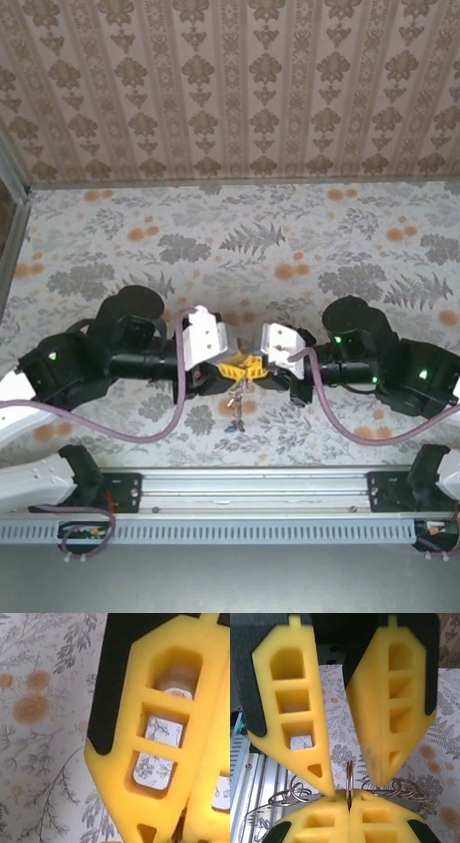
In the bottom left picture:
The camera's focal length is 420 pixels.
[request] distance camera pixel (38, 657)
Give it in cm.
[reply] 52.0 cm.
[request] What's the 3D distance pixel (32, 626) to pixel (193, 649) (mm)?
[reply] 495 mm.
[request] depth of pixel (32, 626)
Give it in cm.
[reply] 55.1 cm.
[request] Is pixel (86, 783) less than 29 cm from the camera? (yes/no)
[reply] No.
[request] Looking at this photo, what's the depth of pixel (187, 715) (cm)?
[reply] 8.9 cm.
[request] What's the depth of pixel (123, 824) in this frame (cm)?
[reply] 9.8 cm.
